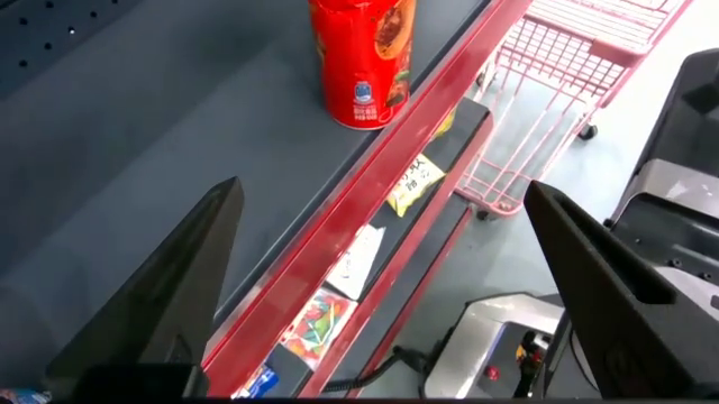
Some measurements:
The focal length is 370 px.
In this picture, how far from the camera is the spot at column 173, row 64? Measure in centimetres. 32.2 cm.
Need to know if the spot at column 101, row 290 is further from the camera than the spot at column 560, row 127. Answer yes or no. No.
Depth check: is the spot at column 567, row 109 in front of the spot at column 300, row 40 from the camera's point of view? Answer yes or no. No.
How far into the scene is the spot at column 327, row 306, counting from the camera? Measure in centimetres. 61.1 cm.
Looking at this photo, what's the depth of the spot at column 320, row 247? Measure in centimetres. 25.1 cm.
